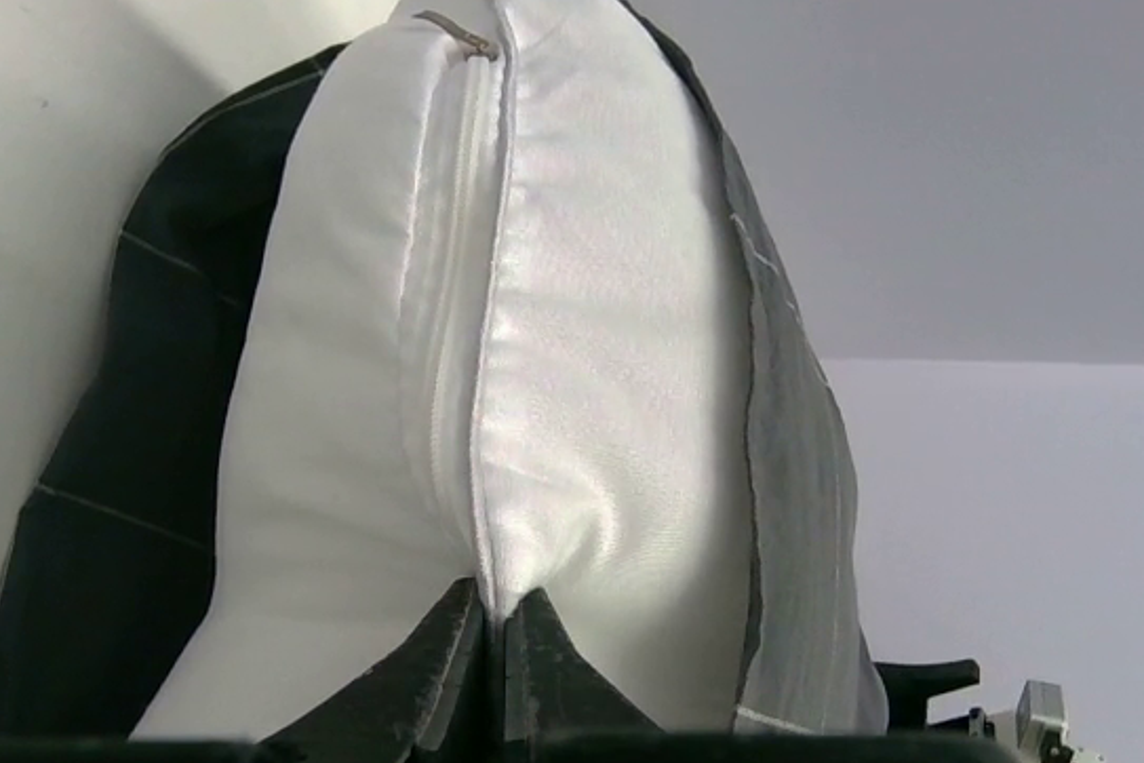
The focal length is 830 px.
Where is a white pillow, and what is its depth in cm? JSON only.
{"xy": [494, 369], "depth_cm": 15.0}
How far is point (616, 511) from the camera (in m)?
0.16
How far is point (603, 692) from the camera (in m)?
0.09
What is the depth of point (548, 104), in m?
0.17
